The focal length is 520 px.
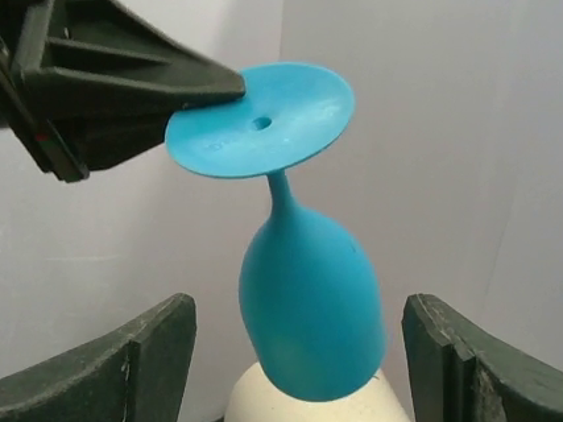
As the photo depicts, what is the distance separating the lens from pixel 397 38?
708mm

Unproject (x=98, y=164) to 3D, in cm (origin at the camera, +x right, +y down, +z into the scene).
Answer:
(-8.0, -2.0, 23.9)

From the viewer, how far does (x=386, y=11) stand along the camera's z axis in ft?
2.352

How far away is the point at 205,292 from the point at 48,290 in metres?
0.247

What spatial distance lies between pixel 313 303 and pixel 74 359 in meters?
0.162

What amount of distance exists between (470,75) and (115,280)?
0.556m

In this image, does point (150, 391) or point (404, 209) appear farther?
point (404, 209)

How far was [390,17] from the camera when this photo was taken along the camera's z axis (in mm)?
712

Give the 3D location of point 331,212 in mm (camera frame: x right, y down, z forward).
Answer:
(80, 4, 819)

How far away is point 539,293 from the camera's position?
1.931 feet

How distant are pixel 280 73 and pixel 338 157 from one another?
0.584 m

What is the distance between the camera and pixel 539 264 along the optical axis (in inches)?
23.12

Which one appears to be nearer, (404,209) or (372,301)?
(372,301)

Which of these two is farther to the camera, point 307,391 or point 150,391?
point 307,391

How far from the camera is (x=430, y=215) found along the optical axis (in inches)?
27.24

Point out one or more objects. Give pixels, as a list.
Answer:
- blue wine glass [302,305]

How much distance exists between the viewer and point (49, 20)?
224 mm

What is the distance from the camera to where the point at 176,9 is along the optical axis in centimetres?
73.4
